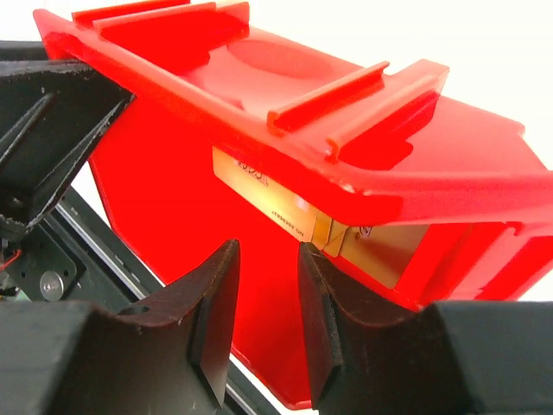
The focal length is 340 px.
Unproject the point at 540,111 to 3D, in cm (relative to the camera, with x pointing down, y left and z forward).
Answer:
(-6.1, -17.1, 21.6)

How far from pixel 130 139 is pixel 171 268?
0.230 ft

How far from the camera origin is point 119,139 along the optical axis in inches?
6.34

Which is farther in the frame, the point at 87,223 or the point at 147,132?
the point at 87,223

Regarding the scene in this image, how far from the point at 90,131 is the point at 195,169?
74 millimetres

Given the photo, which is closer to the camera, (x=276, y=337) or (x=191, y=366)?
(x=191, y=366)

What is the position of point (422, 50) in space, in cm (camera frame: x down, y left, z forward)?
(-10.9, -10.3, 23.6)

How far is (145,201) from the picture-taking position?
19.3 cm

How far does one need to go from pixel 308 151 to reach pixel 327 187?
0.035 ft

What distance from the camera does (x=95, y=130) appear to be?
141 mm

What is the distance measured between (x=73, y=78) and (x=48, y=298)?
0.985ft

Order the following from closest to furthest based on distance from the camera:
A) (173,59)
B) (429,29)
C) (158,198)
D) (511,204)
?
(511,204) → (173,59) → (158,198) → (429,29)

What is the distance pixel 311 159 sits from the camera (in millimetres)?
77

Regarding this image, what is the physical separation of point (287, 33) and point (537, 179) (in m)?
0.227

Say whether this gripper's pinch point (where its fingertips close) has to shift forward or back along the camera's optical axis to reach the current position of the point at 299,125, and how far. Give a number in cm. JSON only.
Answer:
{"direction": "back", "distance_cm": 6.0}

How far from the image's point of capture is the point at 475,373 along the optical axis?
0.030 m

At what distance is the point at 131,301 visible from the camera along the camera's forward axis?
1.039ft

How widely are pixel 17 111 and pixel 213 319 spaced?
10.5cm

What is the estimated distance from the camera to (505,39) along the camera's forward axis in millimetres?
221

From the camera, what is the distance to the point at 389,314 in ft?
0.242

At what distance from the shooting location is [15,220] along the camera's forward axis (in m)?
0.131

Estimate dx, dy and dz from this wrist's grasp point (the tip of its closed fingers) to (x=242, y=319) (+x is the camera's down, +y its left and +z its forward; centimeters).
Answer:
(3.7, 1.3, 1.7)

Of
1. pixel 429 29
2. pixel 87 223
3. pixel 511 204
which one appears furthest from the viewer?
pixel 87 223

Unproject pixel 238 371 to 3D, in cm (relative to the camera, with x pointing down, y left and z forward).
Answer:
(13.9, 3.1, 28.5)

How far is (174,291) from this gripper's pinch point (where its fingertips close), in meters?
0.065

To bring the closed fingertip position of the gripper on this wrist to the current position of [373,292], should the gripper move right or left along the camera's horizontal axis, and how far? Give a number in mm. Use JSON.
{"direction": "right", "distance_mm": 29}

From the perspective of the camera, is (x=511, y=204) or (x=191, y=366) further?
(x=511, y=204)
